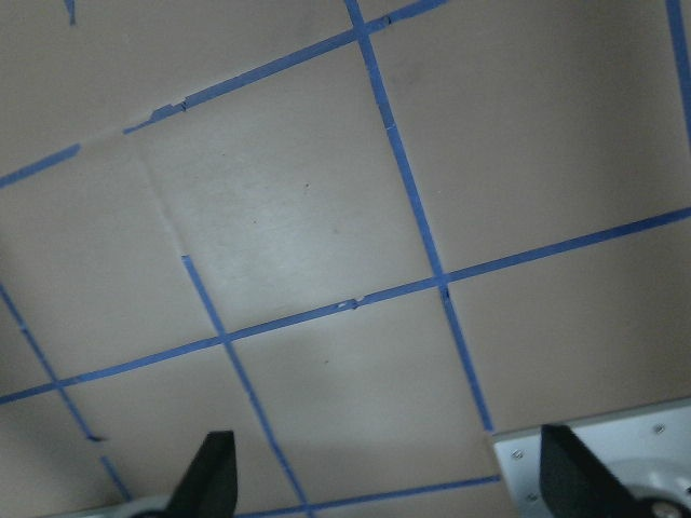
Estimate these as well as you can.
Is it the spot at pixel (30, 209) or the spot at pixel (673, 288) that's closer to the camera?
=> The nearer one is the spot at pixel (673, 288).
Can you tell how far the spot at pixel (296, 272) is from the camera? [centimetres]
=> 51.5 cm from the camera.
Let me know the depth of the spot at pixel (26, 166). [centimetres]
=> Approximately 52.0 cm.
